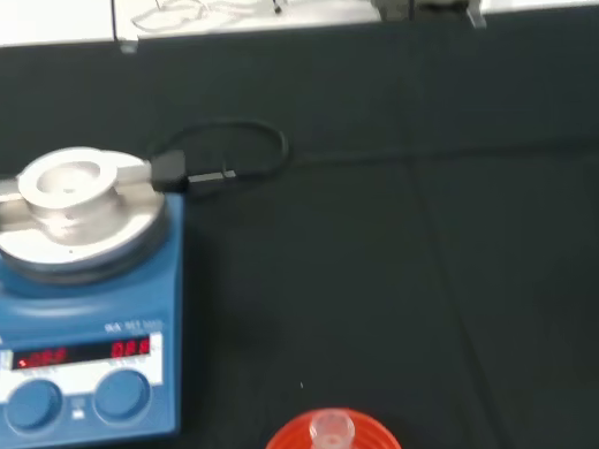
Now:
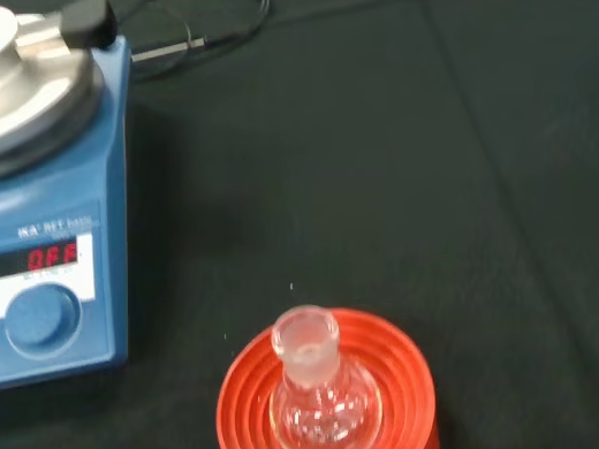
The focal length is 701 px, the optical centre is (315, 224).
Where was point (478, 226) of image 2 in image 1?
[441, 353]
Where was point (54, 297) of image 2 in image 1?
[135, 381]
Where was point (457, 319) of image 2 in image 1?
[423, 423]
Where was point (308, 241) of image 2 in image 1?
[315, 351]
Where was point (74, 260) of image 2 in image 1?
[147, 353]
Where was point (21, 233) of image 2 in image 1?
[107, 328]
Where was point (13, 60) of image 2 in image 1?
[111, 196]
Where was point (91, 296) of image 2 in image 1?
[159, 381]
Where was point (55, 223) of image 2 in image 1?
[134, 323]
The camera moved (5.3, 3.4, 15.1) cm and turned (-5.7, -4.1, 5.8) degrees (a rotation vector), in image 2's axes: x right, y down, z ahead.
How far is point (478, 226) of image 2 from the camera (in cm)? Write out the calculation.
Same point in image 1: (441, 353)
Lens distortion: small
Without the rotation = (441, 353) rotated by (5.7, 4.1, -5.8) degrees = (501, 268)
Parallax in y = 268 - 226 = 42 px
Pixels from centre = 268 - 224 = 44 px
Depth = (focal length * move down - pixels from centre * move ahead) / parallax = (701 * 3.4 - 44 * 15.1) / 42 = (2383.4 - 664.4) / 42 = 1719 / 42 = 40.9 cm
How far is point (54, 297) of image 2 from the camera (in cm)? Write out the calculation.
Same point in image 1: (135, 381)
Lens distortion: small
Without the rotation = (135, 381) rotated by (5.7, 4.1, -5.8) degrees = (203, 322)
Parallax in x = 203 - 54 = 149 px
Pixels from centre = 203 - 315 = -112 px
Depth = (focal length * move right - pixels from centre * move ahead) / parallax = (701 * 5.3 - (-112) * 15.1) / 149 = (3715.3 - (-1691.2)) / 149 = 5406.5 / 149 = 36.3 cm
